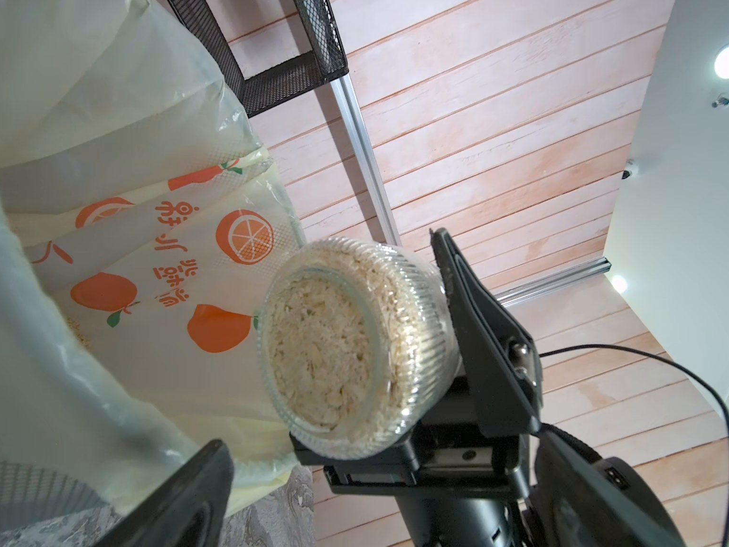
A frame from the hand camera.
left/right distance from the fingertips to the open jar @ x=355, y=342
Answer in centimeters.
Left by 0.9cm.
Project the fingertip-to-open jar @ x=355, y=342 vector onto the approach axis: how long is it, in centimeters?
1.6cm.
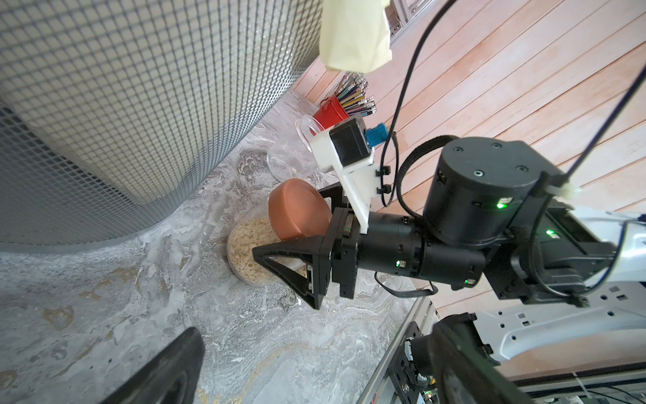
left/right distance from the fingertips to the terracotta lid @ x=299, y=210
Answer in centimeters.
Left by 1.8cm.
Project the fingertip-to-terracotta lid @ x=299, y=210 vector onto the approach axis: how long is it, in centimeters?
13.8cm.
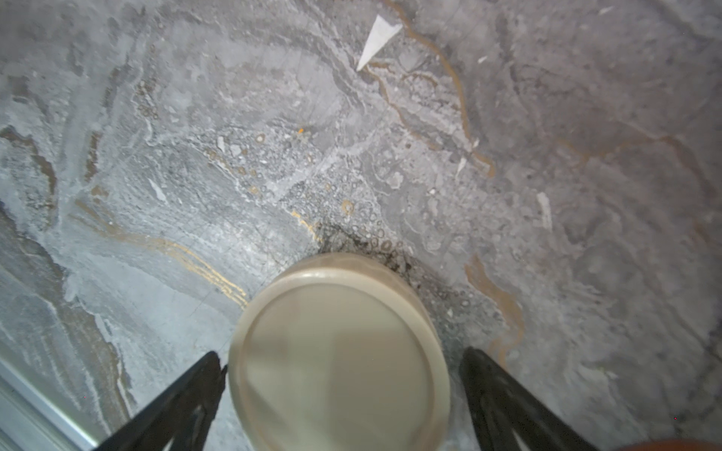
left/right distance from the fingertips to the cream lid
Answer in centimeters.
Left by 0.3cm.
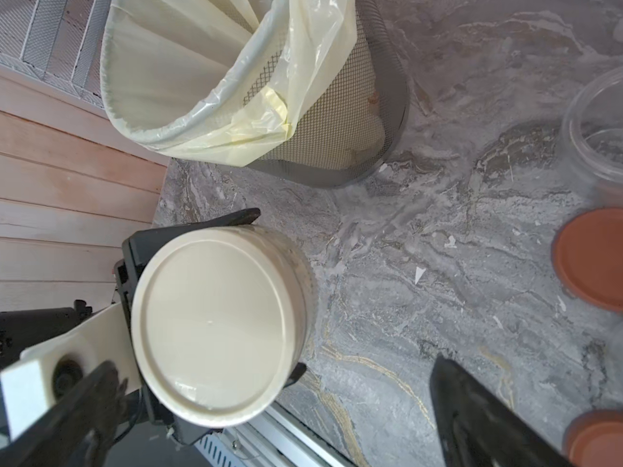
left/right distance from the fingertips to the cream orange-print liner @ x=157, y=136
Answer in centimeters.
Left by 9.3cm.
